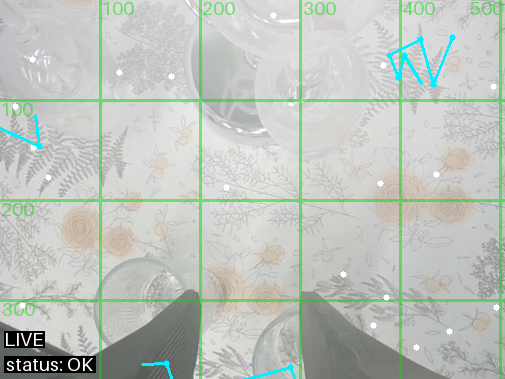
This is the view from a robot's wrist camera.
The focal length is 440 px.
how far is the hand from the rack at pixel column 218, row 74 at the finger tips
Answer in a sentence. The gap from the gripper tips to the rack at pixel column 218, row 74 is around 297 mm.
